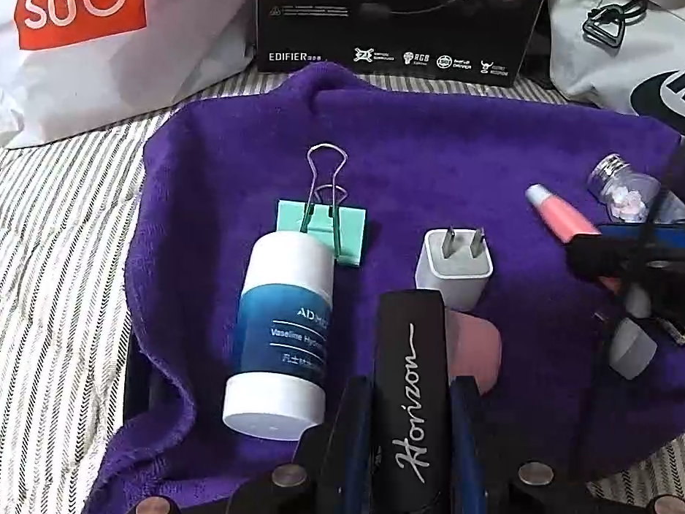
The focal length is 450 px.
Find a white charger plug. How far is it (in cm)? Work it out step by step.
Pixel: (453, 269)
Endpoints: (419, 259), (491, 275)
Span in pixels = √((491 - 419)² + (275 - 259)²) = 74 px
Physical span ≈ 3.1 cm
Depth = focal length × physical span / span in pixels = 450 × 3.1 / 74 = 18.9 cm
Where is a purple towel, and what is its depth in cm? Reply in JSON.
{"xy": [453, 149], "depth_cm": 26.8}
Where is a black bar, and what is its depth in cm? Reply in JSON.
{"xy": [413, 412], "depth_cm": 11.3}
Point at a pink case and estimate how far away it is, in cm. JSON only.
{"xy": [478, 348], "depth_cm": 17.3}
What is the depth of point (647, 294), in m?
0.14
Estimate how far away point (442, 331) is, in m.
0.13
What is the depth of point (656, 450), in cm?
17.8
